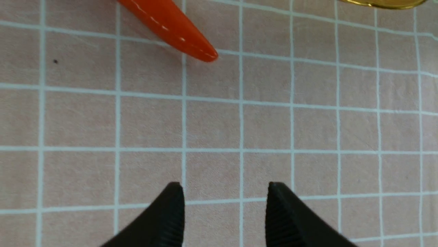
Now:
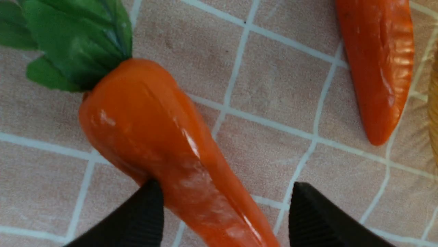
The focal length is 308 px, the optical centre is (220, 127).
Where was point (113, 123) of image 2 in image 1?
out of view
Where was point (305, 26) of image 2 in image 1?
out of view
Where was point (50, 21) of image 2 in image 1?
out of view
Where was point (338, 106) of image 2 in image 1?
out of view
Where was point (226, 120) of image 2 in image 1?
out of view
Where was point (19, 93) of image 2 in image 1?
out of view
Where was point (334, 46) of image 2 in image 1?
out of view
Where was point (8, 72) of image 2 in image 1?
out of view
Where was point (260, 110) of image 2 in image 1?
out of view
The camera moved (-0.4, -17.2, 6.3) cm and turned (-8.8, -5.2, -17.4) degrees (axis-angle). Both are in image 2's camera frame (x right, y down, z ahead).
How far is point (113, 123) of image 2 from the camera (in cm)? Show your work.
In image 1: out of view, so can't triangulate
Estimated depth ≈ 10.2 cm
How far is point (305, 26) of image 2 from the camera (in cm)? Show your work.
In image 1: out of view, so can't triangulate
Estimated depth ≈ 15.1 cm
